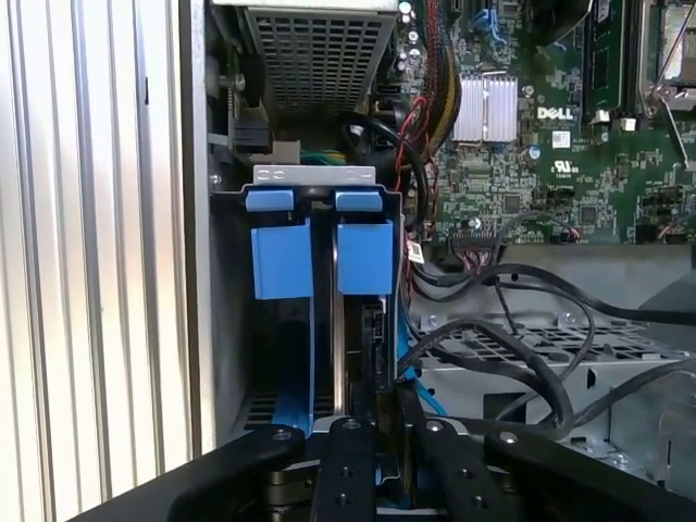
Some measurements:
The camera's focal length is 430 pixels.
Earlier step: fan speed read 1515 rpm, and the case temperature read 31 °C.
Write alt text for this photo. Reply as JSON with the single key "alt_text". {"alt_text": "A black gripper reaching into an open computer case with blue plastic parts, dark cables and a green circuit board"}
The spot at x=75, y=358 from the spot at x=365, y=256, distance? About 25.1 cm apart.
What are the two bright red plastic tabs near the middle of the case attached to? The tabs are blue, not red; they're in the drive bay area.
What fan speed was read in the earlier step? 1515 rpm
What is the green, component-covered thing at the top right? A circuit board
